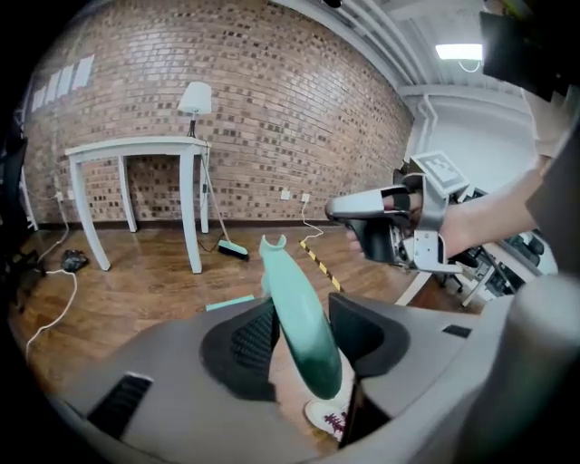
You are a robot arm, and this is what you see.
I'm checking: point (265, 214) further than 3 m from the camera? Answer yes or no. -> No
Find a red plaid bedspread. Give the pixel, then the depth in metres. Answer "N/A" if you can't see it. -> N/A
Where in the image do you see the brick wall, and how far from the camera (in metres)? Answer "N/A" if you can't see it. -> (273, 119), 0.949 m
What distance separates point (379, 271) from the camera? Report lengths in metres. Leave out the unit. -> 1.109
